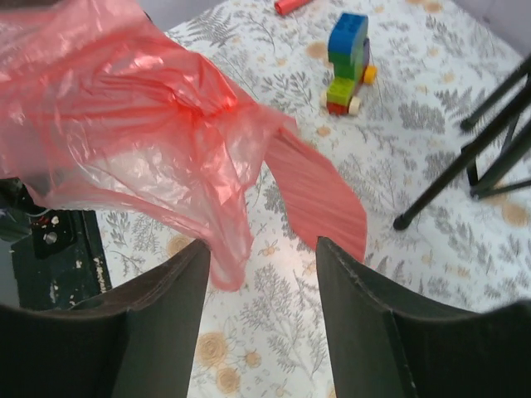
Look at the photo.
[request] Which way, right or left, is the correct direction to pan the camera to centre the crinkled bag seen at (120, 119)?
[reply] Left
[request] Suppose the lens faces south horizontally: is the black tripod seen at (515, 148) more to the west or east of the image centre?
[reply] West
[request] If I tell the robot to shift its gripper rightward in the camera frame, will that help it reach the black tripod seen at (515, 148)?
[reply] Yes
